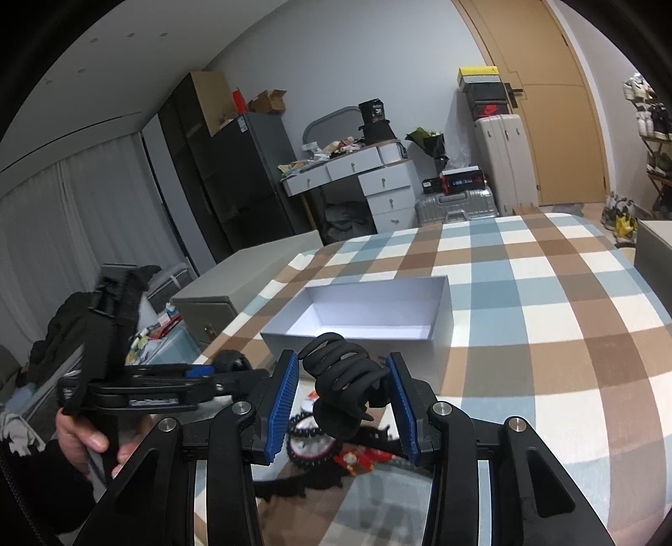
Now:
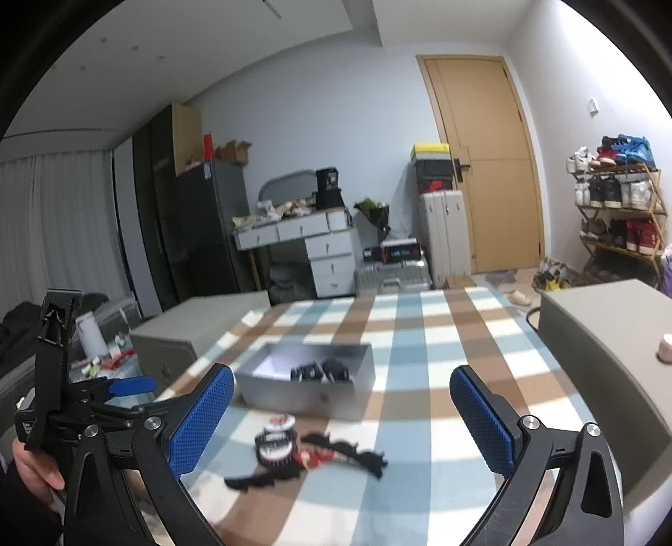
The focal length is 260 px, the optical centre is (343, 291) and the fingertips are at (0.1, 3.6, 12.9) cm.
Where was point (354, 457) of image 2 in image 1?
[424, 464]
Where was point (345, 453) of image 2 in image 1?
[411, 458]
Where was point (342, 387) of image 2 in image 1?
[414, 341]
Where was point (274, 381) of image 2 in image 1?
[321, 337]
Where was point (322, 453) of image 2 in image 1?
[375, 453]
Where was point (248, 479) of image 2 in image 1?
[271, 482]
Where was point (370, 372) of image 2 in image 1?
[448, 319]
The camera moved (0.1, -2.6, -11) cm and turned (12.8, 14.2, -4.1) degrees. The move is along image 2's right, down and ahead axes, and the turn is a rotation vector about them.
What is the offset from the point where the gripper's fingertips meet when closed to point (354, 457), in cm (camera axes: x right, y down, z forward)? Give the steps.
In image 1: (424, 464)
Lens distortion: large, but it has little effect on this depth
Corrected for the turn = (424, 464) rotated by (-12.8, -14.2, 4.1) degrees = (350, 557)
Shift in y = 557 - 457 = 100 px
Pixels from centre = 557 - 291 = 266 px
Depth = (focal length · move down - pixels from centre · move ahead) / shift = (260 · (-2.6) - 266 · (-11)) / 100 = (-676 - (-2926)) / 100 = 2250 / 100 = 22.5 cm
Right of the camera ≈ 1.1 cm
Down from the camera ≈ 17.0 cm
From the fingertips = (right, down, depth) - fingertips = (1.1, 17.0, 22.5) - (0.1, 3.6, 12.9) = (1.0, 13.4, 9.6) cm
Between the fingers? no
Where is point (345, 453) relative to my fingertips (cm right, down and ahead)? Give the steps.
In image 1: (411, 458)
Lens distortion: large, but it has little effect on this depth
Corrected for the turn = (411, 458) rotated by (-12.8, -14.2, 4.1) degrees = (335, 551)
Shift in y = 551 - 453 = 98 px
Pixels from centre = 551 - 291 = 260 px
Depth = (focal length · move down - pixels from centre · move ahead) / shift = (260 · (-2.6) - 260 · (-11)) / 98 = (-676 - (-2860)) / 98 = 2184 / 98 = 22.3 cm
Right of the camera ≈ 0.2 cm
Down from the camera ≈ 16.3 cm
From the fingertips = (right, down, depth) - fingertips = (0.2, 16.3, 22.3) - (0.1, 3.6, 12.9) = (0.1, 12.7, 9.4) cm
Between the fingers? no
